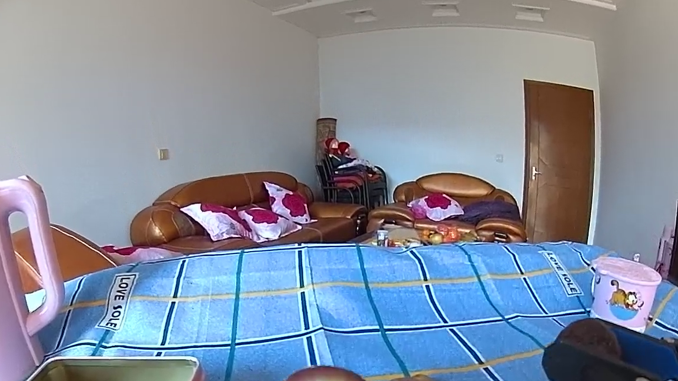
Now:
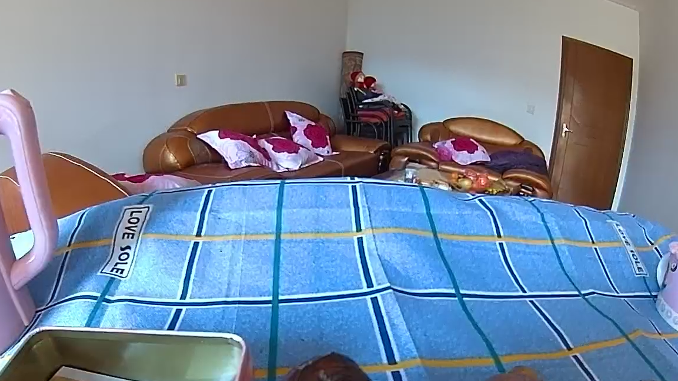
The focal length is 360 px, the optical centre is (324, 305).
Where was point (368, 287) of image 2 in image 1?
[305, 329]
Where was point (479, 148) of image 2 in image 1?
[452, 202]
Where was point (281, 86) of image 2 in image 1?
[259, 156]
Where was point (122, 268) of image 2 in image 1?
[114, 323]
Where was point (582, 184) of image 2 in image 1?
[555, 224]
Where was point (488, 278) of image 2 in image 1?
[412, 315]
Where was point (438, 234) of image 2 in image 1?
[369, 284]
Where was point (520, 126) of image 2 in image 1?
[490, 176]
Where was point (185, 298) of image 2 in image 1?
[164, 344]
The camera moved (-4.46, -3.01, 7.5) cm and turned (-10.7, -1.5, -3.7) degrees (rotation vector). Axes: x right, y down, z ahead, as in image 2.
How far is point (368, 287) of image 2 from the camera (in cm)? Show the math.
Same point in image 1: (305, 329)
Lens distortion: small
With the camera's turn undone = (305, 329) rotated by (10.7, 1.5, 3.7) degrees = (315, 261)
Shift in x = 315 − 368 = -53 px
Pixels from centre = 315 − 324 = -9 px
Depth = (focal length × move right − pixels from centre × move ahead) / shift = (360 × (-4.46) − (-9) × 7.5) / (-53) = (-1605.6 − (-67.5)) / (-53) = -1538.1 / (-53) = 29.0 cm
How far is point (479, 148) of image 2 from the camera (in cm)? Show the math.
Same point in image 1: (452, 202)
Lens distortion: too large to triangulate
Estimated depth ≈ 295.9 cm
